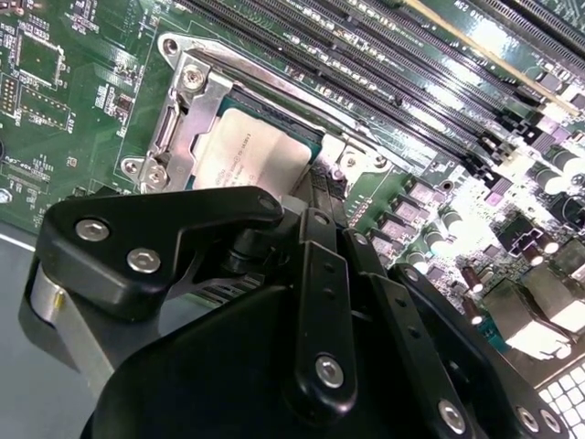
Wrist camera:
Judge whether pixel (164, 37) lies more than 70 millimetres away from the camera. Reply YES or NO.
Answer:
YES
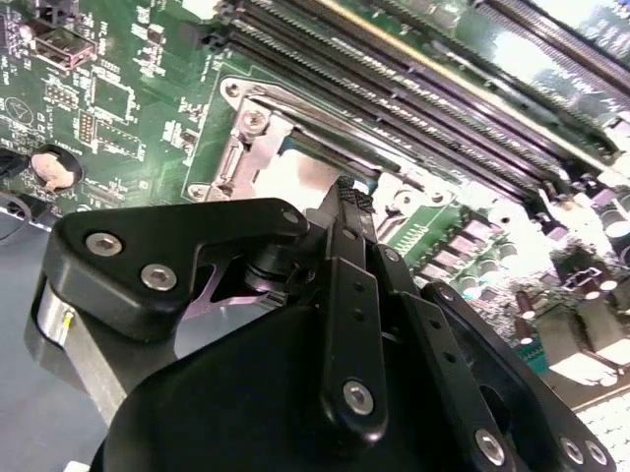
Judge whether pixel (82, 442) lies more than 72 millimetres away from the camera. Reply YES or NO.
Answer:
YES
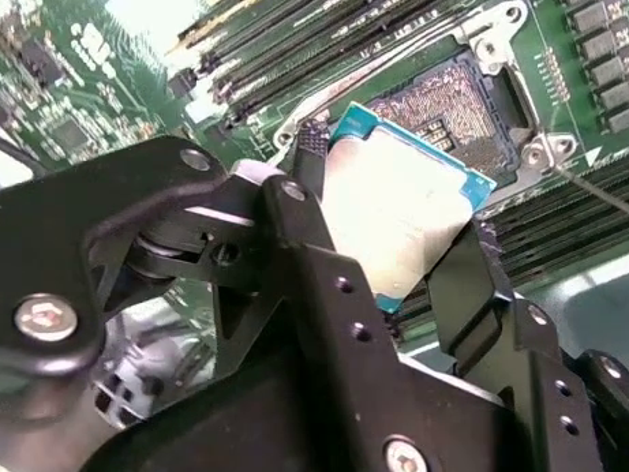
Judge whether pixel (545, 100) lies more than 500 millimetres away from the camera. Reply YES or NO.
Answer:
NO
